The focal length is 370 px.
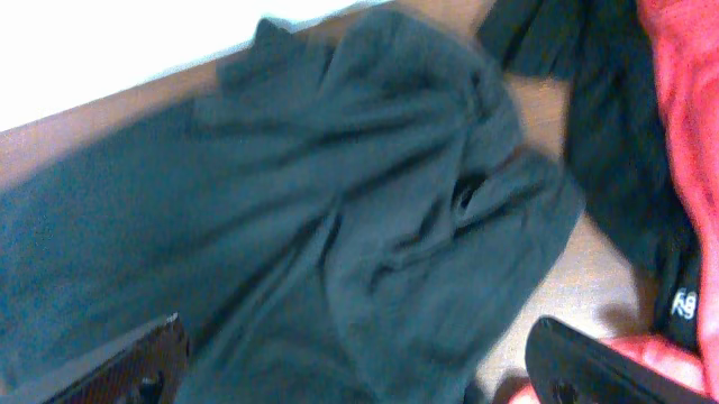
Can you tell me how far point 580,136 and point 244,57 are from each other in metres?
0.319

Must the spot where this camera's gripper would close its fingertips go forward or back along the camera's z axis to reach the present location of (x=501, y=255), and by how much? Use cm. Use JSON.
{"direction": "forward", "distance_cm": 21.3}

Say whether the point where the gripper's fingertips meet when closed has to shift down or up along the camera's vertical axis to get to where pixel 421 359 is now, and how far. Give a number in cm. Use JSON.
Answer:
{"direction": "down", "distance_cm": 10.5}

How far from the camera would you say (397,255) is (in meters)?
0.327

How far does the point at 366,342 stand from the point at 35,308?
1.273 feet

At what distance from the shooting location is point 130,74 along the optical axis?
15.54 inches

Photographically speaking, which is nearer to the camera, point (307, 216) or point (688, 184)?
point (688, 184)

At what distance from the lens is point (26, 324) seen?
417 mm

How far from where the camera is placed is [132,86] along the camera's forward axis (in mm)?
398

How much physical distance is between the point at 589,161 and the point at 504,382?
0.195 meters

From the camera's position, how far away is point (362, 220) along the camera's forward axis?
33.6 cm

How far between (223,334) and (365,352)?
14.5 cm

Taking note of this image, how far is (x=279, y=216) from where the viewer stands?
1.163ft

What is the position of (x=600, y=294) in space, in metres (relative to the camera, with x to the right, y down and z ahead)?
(0.196, 0.075, 0.290)

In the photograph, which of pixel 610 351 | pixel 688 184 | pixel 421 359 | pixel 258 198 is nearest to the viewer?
pixel 610 351

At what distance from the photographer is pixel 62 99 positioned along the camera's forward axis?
41.5cm

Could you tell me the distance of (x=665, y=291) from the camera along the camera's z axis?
26.4 cm

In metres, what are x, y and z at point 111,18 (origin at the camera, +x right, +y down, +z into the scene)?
(-0.261, -0.195, 0.386)

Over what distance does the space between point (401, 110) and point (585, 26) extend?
160 mm

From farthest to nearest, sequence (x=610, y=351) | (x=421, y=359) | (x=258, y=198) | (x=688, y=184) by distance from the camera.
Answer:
(x=258, y=198), (x=421, y=359), (x=688, y=184), (x=610, y=351)

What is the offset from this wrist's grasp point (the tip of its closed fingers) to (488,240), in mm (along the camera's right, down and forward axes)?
(113, -1, 216)

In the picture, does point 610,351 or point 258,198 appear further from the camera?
point 258,198

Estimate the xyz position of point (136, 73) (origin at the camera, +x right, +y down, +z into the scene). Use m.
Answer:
(-0.239, -0.139, 0.393)

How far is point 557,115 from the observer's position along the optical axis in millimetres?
302

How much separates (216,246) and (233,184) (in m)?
0.065

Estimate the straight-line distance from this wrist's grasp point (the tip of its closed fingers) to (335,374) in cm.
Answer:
27.1
